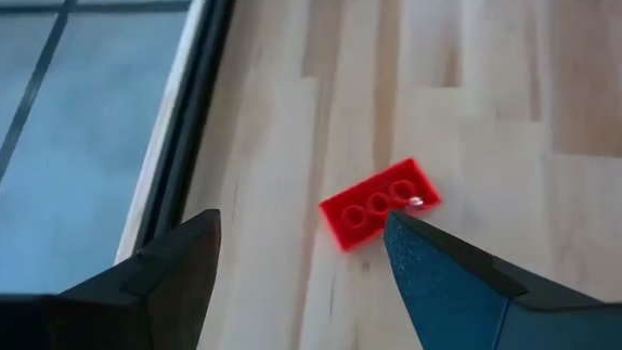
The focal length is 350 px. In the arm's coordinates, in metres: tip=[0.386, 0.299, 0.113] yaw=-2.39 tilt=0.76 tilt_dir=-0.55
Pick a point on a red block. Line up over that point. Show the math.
Red block: pixel (355, 211)
Where the gripper would land: (343, 267)
Offset right in the image ~ 0.011 m
Offset up in the image ~ 0.029 m
Image right, in the arm's axes = (cos(yaw), sin(yaw)) = (cos(-2.39), sin(-2.39)) = (-0.731, -0.683)
Image up, in the arm's axes = (-sin(yaw), cos(yaw)) = (0.683, -0.731)
Move = offset right * image right + offset up * image up = 0.011 * (-0.731, -0.683) + 0.029 * (0.683, -0.731) = (0.012, -0.029) m
Target = tip + move = (0.386, 0.299) + (0.012, -0.029) = (0.398, 0.270) m
Length of the move = sqrt(0.012**2 + (-0.029)**2) = 0.031 m
Lined up before moving (within 0.02 m)? 0.031 >= 0.02, so no
